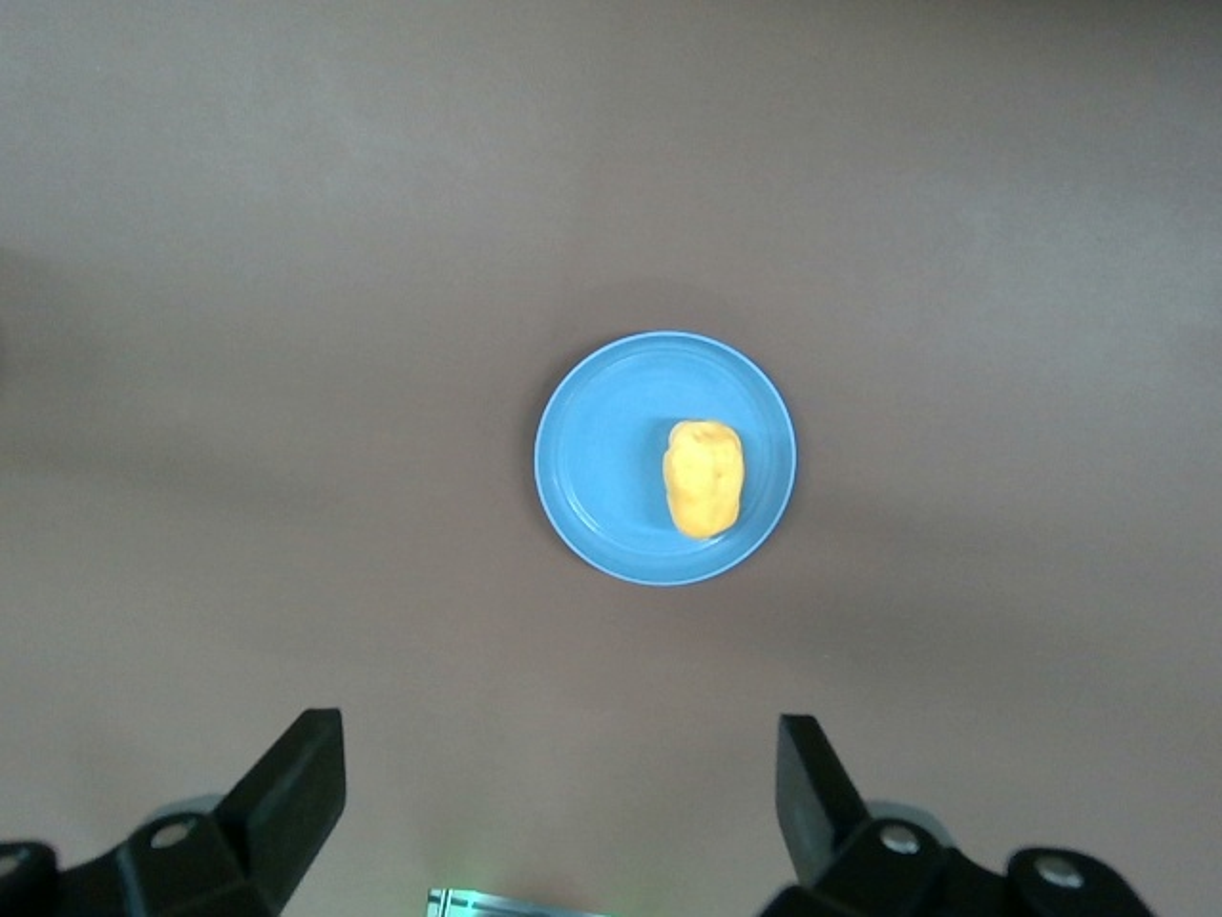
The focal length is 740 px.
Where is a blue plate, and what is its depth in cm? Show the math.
Location: (613, 411)
Opposite edges: (574, 549), (756, 367)
Apparent size = √((756 − 574)² + (549 − 367)²) = 257 px
True size ≈ 19.8 cm
Depth = focal length × true size / apparent size = 740 × 19.8 / 257 = 57.0 cm
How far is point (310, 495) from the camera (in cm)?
59.2
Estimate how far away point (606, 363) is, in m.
0.56
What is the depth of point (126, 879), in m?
0.10
